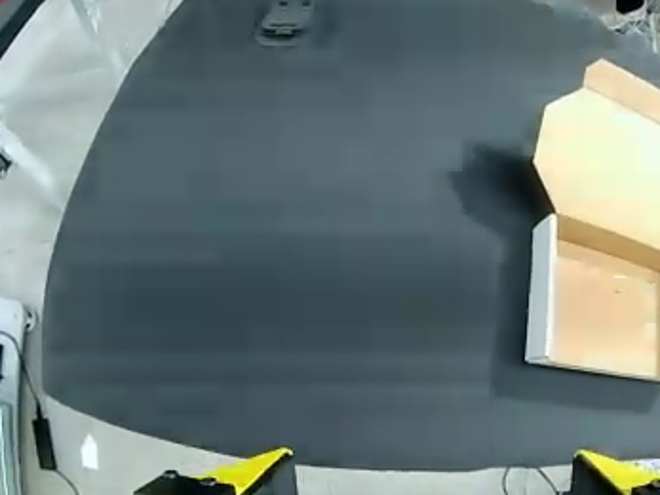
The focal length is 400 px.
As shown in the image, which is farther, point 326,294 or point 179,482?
point 326,294

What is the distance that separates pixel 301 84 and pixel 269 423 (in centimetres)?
35.4

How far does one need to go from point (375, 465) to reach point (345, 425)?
0.044 metres

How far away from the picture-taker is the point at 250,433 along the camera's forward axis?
31.7 centimetres

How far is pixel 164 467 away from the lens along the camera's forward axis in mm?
981

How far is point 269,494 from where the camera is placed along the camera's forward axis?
88 mm

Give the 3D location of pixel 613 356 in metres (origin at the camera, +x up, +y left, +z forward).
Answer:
(-0.106, -0.284, 0.322)

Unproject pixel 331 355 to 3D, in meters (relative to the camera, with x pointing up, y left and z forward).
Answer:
(-0.091, 0.000, 0.337)

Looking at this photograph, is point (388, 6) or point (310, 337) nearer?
point (310, 337)

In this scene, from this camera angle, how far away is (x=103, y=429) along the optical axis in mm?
1018

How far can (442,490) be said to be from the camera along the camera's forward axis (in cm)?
90.8

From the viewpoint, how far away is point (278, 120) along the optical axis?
0.421 meters

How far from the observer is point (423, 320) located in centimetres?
34.5

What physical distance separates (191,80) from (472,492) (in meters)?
1.122

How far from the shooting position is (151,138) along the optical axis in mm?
420

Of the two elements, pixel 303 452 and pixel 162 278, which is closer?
pixel 303 452

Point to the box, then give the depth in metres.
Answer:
(609, 303), 0.342 metres

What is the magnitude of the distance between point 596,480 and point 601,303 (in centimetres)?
34.9
